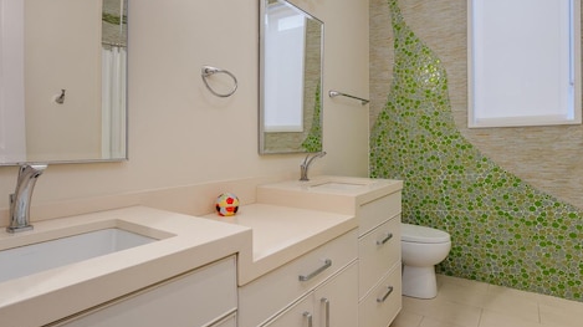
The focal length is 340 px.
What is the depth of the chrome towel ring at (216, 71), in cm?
144.9
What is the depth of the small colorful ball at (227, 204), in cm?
136.4
